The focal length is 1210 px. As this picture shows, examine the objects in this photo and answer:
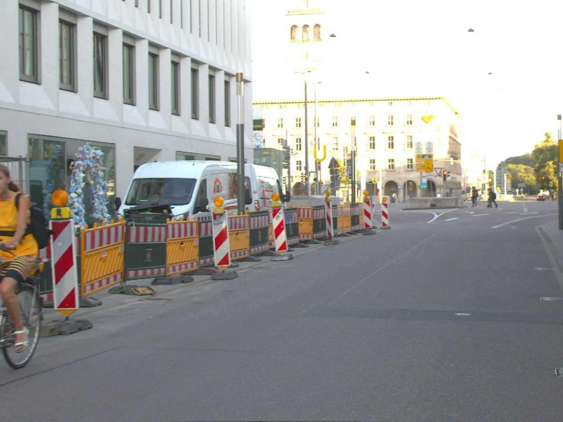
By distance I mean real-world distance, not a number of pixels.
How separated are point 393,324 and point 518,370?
358cm

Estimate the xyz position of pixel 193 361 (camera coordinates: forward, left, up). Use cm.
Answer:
(1078, 79, -134)

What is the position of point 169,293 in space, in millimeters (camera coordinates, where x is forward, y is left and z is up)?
(19470, 1812, -1328)

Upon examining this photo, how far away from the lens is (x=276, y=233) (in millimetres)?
29271

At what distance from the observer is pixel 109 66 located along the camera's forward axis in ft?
119

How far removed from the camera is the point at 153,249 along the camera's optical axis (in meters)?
19.8

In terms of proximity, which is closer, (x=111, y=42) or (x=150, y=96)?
(x=111, y=42)

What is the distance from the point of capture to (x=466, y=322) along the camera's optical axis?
48.0 feet

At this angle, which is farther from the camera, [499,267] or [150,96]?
[150,96]

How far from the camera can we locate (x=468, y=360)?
1127 cm

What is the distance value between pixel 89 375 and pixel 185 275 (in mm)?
11194

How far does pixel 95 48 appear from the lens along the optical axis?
3405 centimetres

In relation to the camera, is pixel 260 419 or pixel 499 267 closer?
pixel 260 419

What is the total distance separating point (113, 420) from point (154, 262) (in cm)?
1201

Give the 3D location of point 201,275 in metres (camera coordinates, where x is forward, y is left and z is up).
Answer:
(21.40, 1.43, -1.15)

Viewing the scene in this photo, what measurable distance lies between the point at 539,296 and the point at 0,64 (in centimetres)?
1547

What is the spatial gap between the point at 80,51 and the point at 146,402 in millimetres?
26278

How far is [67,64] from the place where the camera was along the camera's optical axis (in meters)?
31.7

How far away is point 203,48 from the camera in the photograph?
44712 mm

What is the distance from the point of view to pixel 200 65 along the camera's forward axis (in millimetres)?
44373

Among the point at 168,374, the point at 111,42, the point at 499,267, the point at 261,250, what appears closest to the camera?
the point at 168,374

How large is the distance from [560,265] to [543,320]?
1123 centimetres

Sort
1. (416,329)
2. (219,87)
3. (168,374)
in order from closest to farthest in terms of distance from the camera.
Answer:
(168,374), (416,329), (219,87)
